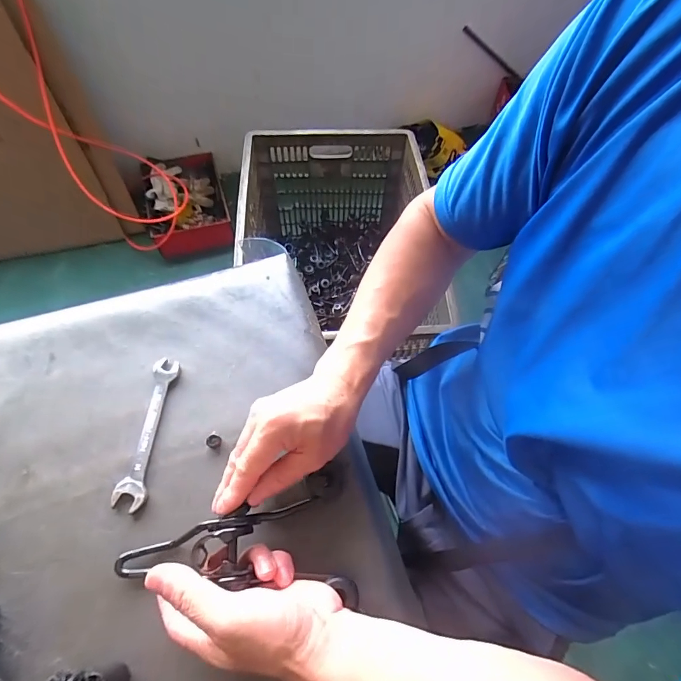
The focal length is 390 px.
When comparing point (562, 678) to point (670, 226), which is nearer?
point (670, 226)

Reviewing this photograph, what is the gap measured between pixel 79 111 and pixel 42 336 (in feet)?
3.753

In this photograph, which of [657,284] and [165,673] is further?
[165,673]

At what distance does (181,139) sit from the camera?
1.420 m

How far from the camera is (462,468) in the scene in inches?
16.06

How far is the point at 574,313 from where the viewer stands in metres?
0.251

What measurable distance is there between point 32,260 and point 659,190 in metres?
1.626

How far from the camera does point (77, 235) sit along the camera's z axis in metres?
1.650

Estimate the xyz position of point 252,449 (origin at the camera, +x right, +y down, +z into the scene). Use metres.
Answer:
(-0.066, 0.082, 0.299)

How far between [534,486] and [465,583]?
0.472ft

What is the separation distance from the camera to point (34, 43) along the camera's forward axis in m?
1.005

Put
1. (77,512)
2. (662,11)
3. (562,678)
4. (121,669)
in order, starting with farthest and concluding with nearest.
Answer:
1. (77,512)
2. (121,669)
3. (562,678)
4. (662,11)

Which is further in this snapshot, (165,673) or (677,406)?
(165,673)

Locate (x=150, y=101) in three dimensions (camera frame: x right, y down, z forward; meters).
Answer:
(-0.566, -0.715, 1.198)

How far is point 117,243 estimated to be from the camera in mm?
1400

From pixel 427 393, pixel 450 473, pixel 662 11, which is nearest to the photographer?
pixel 662 11

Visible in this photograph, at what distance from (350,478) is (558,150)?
31.6cm

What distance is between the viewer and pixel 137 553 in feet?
1.111

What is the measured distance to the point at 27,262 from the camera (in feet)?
4.292

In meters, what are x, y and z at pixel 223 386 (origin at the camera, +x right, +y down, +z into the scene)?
(-0.121, 0.048, 0.414)

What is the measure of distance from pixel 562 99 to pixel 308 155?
1.078 m

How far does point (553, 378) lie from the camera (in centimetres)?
26.9

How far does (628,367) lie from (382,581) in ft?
0.856
